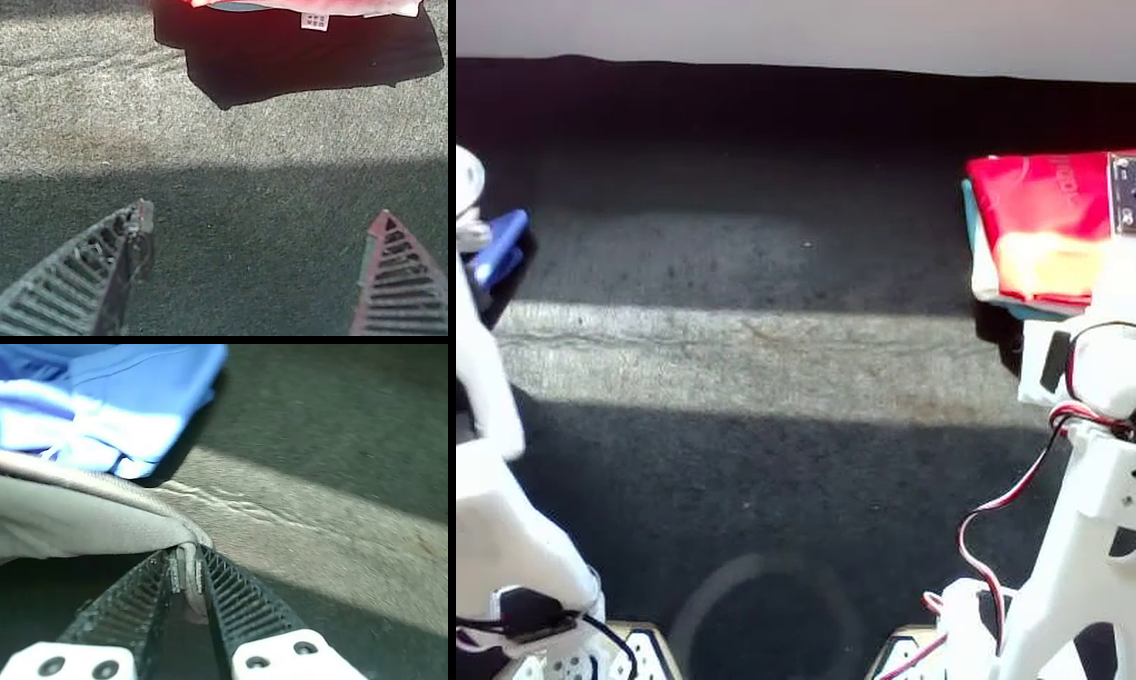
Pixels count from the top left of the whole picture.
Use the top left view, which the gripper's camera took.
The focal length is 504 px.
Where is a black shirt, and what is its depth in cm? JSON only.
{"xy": [305, 61], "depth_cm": 30.6}
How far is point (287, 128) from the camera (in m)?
0.302
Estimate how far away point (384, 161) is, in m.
0.303
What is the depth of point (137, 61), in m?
0.301
